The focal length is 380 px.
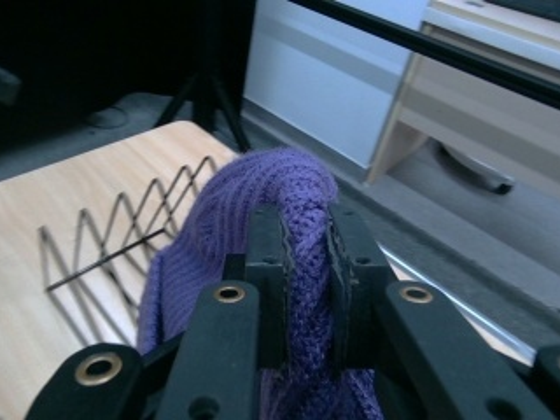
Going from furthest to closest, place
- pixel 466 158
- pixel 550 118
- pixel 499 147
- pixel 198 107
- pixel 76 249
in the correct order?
pixel 466 158 → pixel 198 107 → pixel 499 147 → pixel 550 118 → pixel 76 249

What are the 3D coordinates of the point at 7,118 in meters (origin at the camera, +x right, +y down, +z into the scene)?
(-1.038, -0.351, 1.405)

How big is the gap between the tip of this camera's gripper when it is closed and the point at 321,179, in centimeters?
3.1

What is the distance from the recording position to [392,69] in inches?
52.27

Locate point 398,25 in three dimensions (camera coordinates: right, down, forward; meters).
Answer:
(0.303, -0.475, 0.982)

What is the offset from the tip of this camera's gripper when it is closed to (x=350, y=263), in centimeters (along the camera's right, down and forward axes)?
(0.9, 0.3, -3.3)

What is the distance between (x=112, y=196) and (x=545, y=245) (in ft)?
5.155

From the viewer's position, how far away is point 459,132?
1290 millimetres

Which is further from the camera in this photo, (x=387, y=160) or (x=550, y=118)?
(x=387, y=160)

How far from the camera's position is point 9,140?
1462 mm

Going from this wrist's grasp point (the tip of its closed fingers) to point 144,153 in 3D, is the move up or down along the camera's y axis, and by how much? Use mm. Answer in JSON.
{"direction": "up", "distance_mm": 104}

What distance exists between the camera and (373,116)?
145.9 cm

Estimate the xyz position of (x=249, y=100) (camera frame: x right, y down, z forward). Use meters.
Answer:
(-0.151, -0.536, 1.858)

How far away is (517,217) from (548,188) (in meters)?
0.427

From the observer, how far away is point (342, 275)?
8.4 centimetres

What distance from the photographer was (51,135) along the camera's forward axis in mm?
1586

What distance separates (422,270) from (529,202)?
0.742 metres

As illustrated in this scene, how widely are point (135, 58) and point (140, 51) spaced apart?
0.040 metres

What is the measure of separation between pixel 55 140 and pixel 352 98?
1247mm

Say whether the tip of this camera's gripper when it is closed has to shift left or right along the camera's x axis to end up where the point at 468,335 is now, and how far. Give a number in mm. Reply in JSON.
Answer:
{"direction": "right", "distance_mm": 24}

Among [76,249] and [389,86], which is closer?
[76,249]

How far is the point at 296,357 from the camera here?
8.9cm

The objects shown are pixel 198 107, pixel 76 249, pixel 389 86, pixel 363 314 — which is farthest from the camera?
pixel 198 107

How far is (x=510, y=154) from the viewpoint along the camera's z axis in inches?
47.93

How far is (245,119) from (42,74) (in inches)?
34.84

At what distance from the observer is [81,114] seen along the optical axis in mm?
1638
